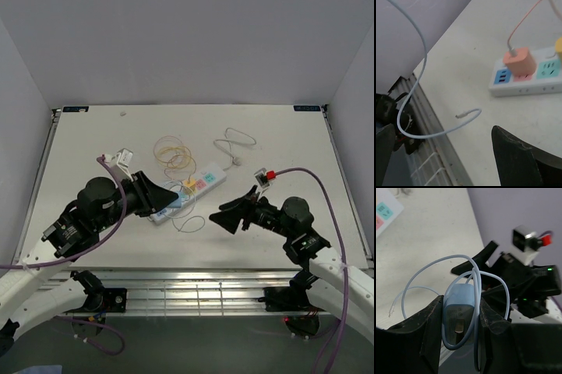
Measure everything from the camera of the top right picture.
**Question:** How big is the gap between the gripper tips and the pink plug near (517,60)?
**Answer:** Distance is 20.7 cm.

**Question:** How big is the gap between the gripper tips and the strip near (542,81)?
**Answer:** Distance is 22.0 cm.

